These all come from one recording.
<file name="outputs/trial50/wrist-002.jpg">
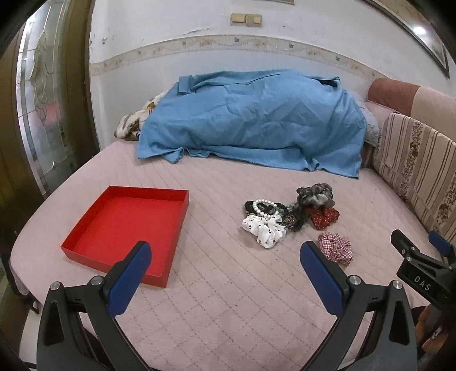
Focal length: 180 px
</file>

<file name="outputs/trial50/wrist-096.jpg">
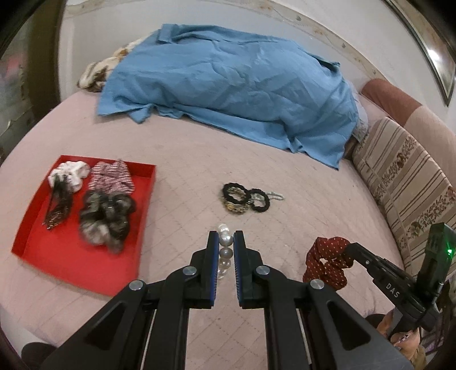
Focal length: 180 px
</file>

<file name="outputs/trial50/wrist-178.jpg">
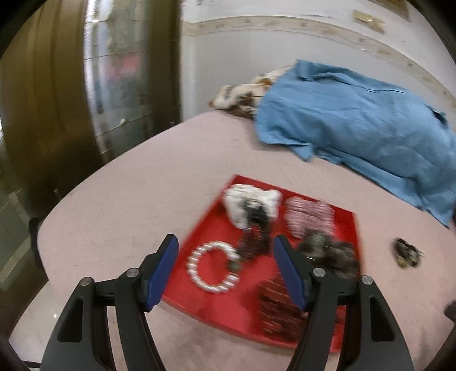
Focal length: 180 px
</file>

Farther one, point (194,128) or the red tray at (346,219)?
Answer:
point (194,128)
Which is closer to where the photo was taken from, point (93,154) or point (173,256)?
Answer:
point (173,256)
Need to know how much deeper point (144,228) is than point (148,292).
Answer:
17.9 cm
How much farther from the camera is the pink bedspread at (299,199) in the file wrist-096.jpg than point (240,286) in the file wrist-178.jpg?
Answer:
23.3 cm
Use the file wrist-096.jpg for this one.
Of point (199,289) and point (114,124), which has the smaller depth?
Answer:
point (199,289)
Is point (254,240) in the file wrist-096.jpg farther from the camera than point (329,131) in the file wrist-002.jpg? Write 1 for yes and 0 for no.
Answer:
0
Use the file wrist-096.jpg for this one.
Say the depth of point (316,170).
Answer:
54.5 cm
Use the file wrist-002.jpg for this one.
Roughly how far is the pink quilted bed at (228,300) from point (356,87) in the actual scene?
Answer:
123.9 cm
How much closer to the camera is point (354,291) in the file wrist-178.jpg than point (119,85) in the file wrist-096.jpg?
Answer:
37.7 cm
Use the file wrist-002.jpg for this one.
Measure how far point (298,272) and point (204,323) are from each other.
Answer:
18.4 cm
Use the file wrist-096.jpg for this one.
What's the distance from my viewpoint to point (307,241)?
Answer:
33.5 cm
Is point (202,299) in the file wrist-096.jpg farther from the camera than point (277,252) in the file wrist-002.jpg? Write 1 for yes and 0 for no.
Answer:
0
